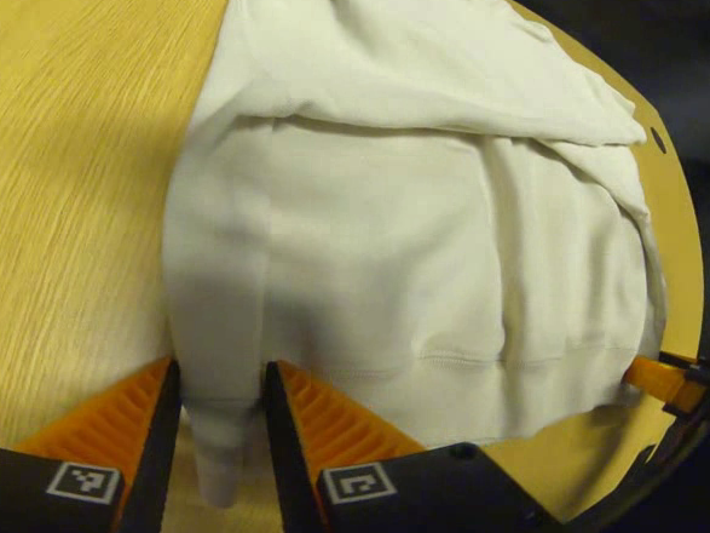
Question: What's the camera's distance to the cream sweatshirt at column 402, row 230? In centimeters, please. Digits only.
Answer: 19

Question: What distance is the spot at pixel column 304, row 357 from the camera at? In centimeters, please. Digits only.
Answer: 16

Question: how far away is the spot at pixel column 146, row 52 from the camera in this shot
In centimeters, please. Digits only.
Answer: 17

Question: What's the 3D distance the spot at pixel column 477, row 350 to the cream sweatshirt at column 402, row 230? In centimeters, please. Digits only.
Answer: 8

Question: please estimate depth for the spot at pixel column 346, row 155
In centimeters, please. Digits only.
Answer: 19

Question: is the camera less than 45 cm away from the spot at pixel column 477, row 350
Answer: Yes

